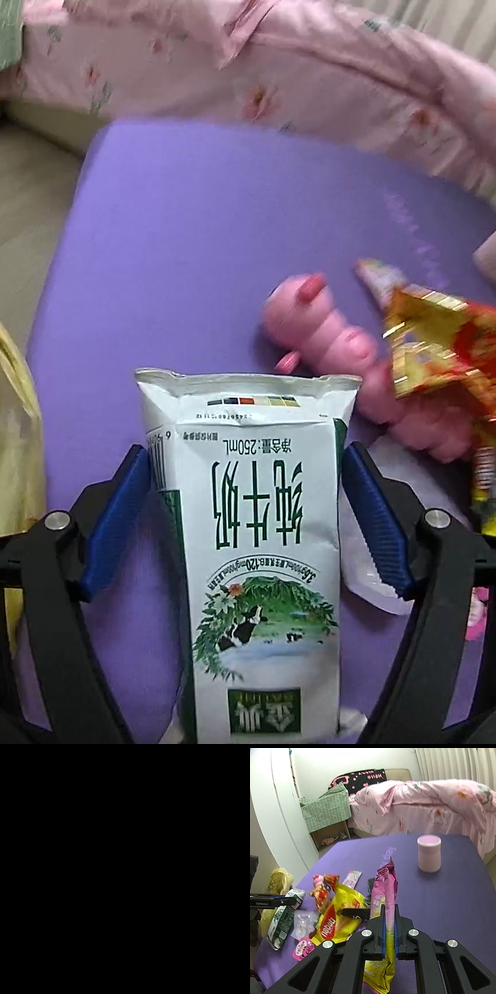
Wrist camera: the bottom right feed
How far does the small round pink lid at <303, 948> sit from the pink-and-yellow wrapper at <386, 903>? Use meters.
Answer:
roughly 0.181 meters
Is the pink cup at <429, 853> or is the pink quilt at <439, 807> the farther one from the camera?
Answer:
the pink quilt
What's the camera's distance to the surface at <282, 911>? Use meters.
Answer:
roughly 0.228 meters
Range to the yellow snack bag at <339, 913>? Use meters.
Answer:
roughly 0.204 meters
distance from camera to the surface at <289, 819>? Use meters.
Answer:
roughly 0.757 meters
